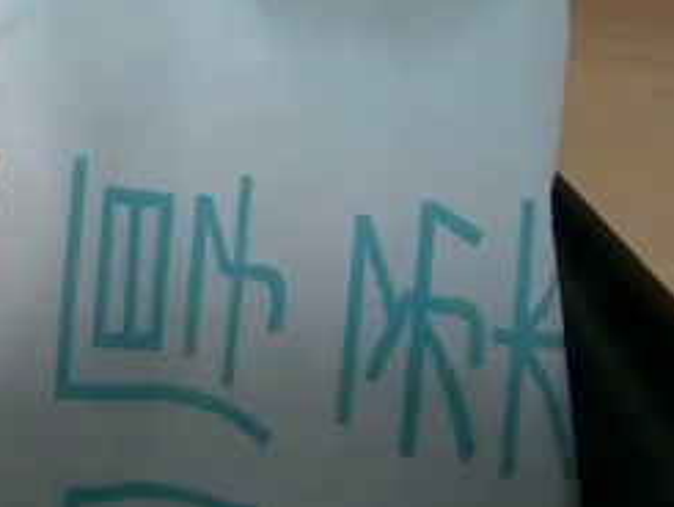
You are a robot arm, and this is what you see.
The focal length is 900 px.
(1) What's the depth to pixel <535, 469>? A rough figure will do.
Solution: 4 in
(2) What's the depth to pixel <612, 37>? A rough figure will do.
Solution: 14 in
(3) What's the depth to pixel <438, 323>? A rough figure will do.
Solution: 3 in
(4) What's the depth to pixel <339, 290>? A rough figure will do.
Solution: 3 in
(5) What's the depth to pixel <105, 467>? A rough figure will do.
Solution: 3 in
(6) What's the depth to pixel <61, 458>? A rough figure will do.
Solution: 3 in
